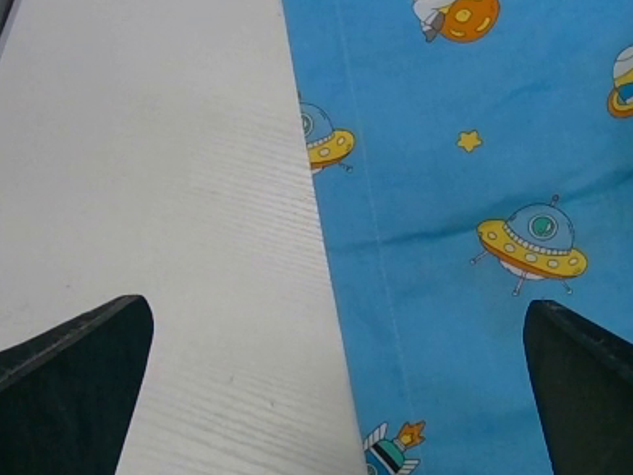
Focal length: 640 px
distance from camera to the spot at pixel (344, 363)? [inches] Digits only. 12.6
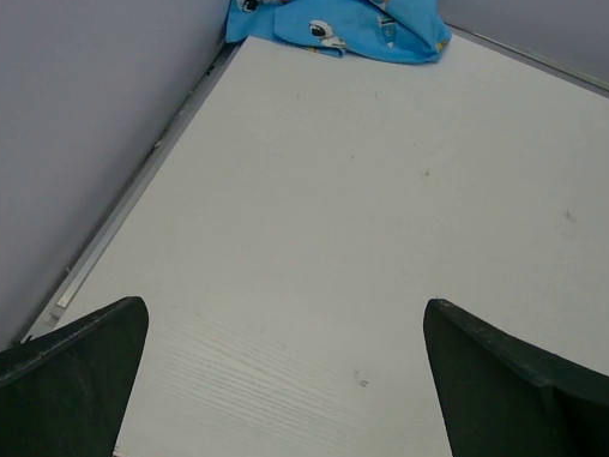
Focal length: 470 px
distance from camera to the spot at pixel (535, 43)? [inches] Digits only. 29.1
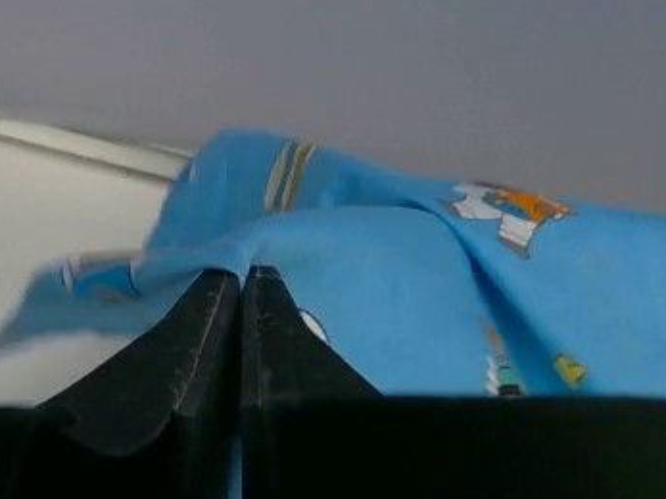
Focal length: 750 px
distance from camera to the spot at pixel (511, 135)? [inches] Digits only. 26.1
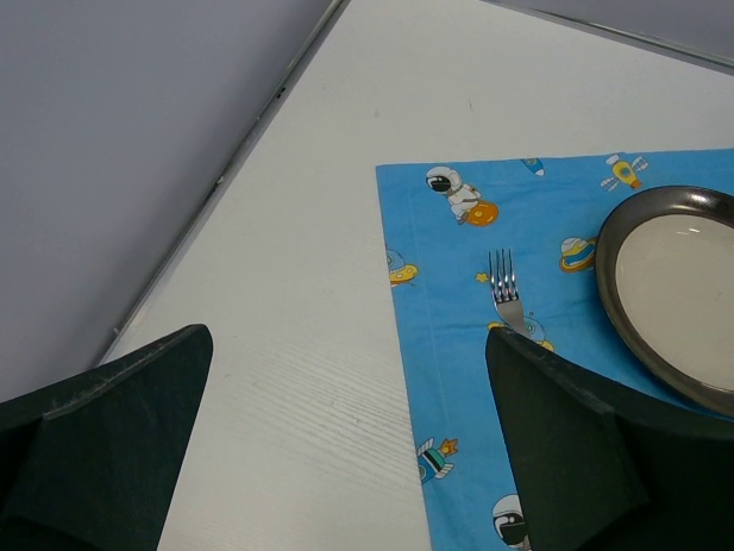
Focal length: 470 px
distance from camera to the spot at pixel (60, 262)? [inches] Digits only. 13.4
